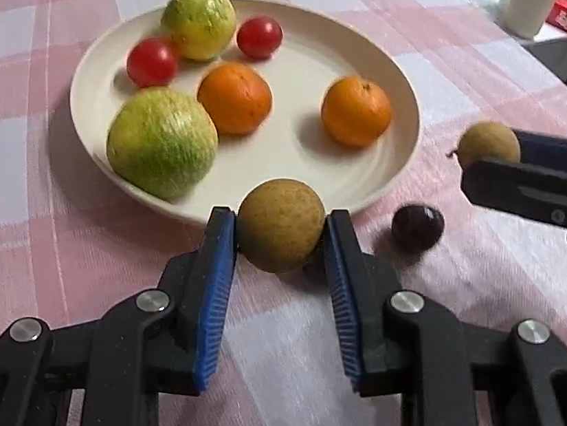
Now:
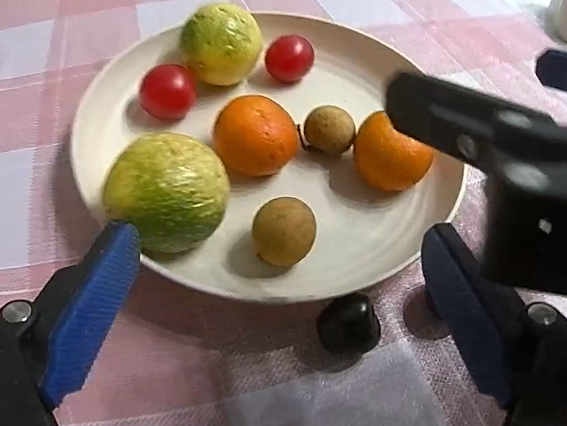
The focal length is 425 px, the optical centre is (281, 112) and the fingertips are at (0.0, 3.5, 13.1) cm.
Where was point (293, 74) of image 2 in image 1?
[263, 51]
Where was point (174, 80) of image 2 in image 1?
[159, 52]
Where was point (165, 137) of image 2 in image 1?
[163, 90]
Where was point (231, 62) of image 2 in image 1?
[210, 37]
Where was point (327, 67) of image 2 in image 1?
[292, 46]
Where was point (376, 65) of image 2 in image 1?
[336, 43]
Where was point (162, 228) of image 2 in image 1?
[165, 166]
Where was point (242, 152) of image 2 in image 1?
[225, 110]
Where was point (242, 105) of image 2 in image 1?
[224, 71]
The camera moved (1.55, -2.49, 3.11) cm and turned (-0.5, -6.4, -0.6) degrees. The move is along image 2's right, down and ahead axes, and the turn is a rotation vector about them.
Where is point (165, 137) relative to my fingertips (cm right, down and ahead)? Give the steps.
Match in image 1: (163, 90)
Lens distortion: small
With the camera's turn undone = (163, 90) rotated by (0.5, 6.4, 0.6) degrees = (213, 86)
Parallax in y = 86 - 137 = -51 px
Pixels from centre = 86 - 112 = -26 px
Depth = (focal length * move down - pixels from centre * move ahead) / parallax = (425 * (-2.49) - (-26) * 3.11) / (-51) = (-1058.25 - (-80.86)) / (-51) = -977.39 / (-51) = 19.2 cm
Right of the camera ~ -5.4 cm
Down from the camera ~ 1.1 cm
From the fingertips = (right, down, depth) - fingertips = (-5.4, 1.1, 19.2) - (0.0, 3.5, 13.1) = (-5.4, -2.4, 6.1) cm
Between the fingers? no
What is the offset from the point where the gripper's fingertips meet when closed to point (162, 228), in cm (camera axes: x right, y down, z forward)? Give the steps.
Match in image 1: (165, 166)
Lens distortion: small
With the camera's turn undone = (165, 166) rotated by (0.5, 6.4, 0.6) degrees = (214, 160)
Parallax in y = 160 - 228 = -68 px
Pixels from centre = 160 - 112 = 48 px
Depth = (focal length * move down - pixels from centre * move ahead) / parallax = (425 * (-2.49) - 48 * 3.11) / (-68) = (-1058.25 - 149.28) / (-68) = -1207.53 / (-68) = 17.8 cm
Right of the camera ~ -5.3 cm
Down from the camera ~ 5.1 cm
From the fingertips = (right, down, depth) - fingertips = (-5.3, 5.1, 17.8) - (0.0, 3.5, 13.1) = (-5.3, 1.6, 4.7) cm
Between the fingers? no
